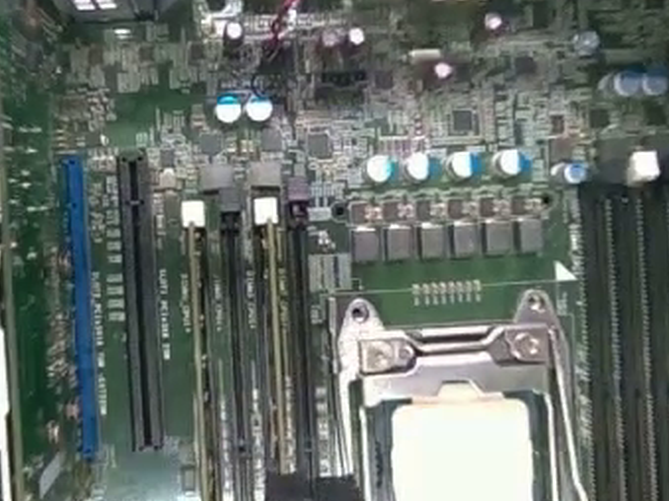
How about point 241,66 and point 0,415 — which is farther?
point 241,66

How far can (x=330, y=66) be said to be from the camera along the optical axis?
24.2 centimetres

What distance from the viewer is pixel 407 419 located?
0.24 meters

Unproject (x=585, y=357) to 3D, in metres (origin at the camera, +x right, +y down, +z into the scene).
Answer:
(0.079, 0.034, 0.259)

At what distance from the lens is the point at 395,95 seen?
0.811 feet

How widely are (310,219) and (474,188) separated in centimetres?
5.3

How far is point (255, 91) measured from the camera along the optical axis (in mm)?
238

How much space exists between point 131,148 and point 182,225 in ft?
0.10

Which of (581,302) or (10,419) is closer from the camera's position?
(10,419)

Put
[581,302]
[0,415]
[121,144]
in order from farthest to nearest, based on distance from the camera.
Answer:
[581,302] > [121,144] > [0,415]

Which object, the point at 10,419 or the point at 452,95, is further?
the point at 452,95

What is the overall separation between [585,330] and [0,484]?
0.18 meters

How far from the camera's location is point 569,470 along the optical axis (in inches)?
10.13

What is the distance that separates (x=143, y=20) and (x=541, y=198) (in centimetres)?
13.8

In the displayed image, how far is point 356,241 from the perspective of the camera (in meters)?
0.24

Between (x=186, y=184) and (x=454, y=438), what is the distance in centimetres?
11.4

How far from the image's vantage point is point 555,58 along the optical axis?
0.25m

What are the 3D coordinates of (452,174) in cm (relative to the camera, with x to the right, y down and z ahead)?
(3.6, -2.4, 24.6)

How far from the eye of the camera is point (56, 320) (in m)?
0.20

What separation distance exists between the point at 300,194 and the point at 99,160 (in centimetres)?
6.5

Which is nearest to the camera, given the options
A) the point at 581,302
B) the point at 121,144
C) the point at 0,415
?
the point at 0,415

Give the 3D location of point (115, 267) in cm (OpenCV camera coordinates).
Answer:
(-6.8, 0.5, 23.8)

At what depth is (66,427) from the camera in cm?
20.8
